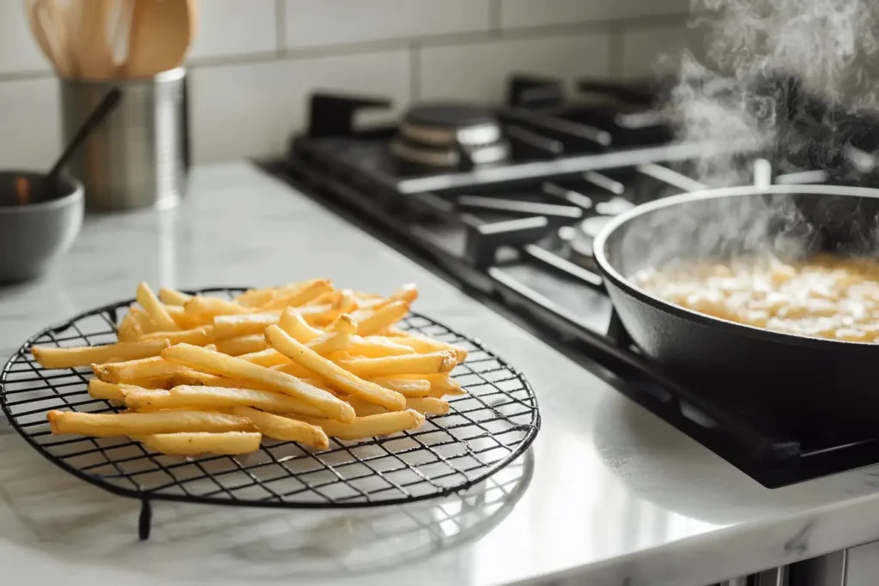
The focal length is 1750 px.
Range to the burner cap at pixel (x=450, y=136) in inches? Just the number.
61.3
Which is closer: the point at (x=857, y=499), the point at (x=148, y=94)?
point at (x=857, y=499)
Tell me how far into the scene the point at (x=846, y=417) sits, measured from the camera. Use inches. Just the number.
42.7
How far is the point at (x=688, y=354) from me, looking through this camera in inches? Just the number.
43.7
How far apart are the burner cap at pixel (x=450, y=136) and the point at (x=688, y=354) in real space, point to point in inches? Just the number.
19.8
